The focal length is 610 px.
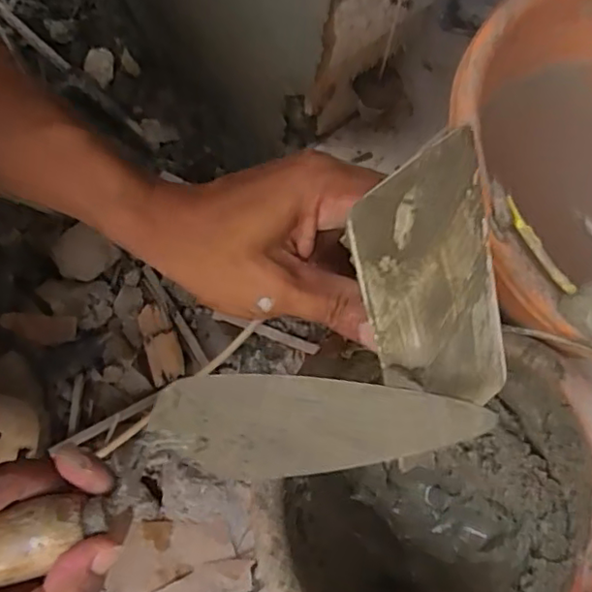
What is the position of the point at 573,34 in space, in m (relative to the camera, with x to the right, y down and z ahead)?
(0.197, -0.187, 0.446)

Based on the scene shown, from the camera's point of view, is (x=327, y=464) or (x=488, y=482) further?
(x=488, y=482)

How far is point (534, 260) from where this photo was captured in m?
0.342

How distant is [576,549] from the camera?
436 millimetres

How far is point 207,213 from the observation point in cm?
26.6

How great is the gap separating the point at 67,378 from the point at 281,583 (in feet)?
0.978

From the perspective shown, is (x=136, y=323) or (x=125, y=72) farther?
(x=125, y=72)

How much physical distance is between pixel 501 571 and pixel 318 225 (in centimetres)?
35.3

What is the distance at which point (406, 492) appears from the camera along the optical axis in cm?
53.1

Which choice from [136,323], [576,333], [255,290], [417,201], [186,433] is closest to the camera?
[417,201]

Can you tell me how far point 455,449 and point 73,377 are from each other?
34.4 cm

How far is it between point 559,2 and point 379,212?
1.003ft

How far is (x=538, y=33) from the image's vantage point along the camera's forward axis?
43.4cm

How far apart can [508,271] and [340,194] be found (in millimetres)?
134

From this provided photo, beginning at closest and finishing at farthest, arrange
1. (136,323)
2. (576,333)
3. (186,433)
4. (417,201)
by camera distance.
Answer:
(417,201), (186,433), (576,333), (136,323)

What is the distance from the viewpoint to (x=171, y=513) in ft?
1.699

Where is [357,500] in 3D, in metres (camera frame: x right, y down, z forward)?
(0.050, 0.170, 0.509)

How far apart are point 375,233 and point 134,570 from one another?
409 mm

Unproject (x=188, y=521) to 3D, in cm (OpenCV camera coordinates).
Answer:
(-9.3, 19.4, 51.8)

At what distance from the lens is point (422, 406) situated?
0.898 feet

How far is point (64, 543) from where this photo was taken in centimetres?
26.4

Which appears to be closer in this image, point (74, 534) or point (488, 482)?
point (74, 534)

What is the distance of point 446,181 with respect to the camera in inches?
8.85
